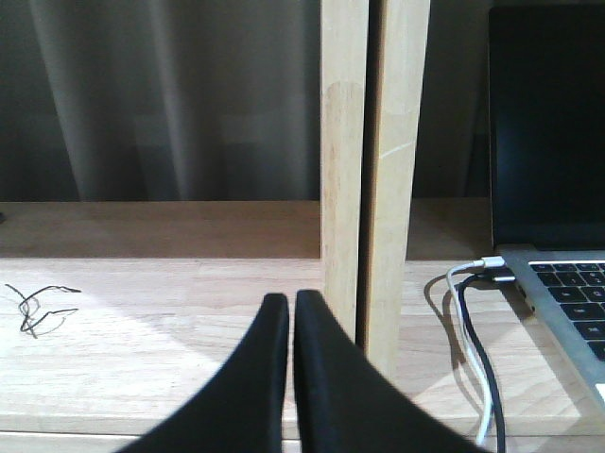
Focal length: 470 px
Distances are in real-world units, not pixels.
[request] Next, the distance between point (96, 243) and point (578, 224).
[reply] about 45.4 centimetres
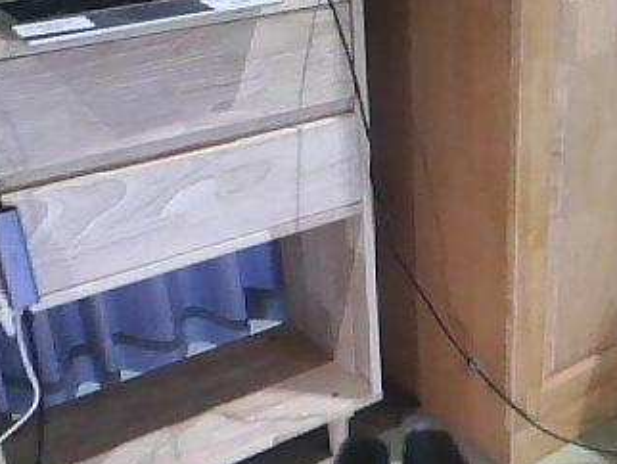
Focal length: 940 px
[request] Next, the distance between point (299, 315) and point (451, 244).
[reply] about 37.6 centimetres
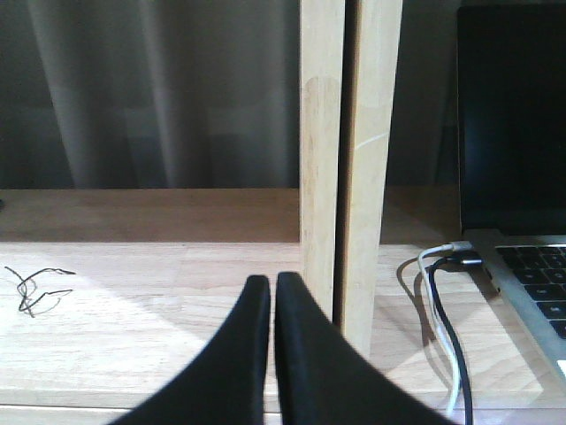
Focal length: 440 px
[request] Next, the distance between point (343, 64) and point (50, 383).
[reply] about 27.2 centimetres
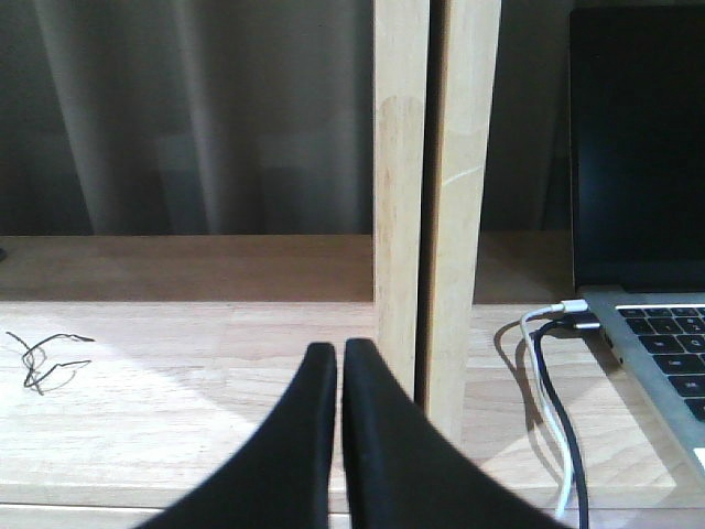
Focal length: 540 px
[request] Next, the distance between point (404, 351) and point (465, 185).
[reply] about 8.0 centimetres
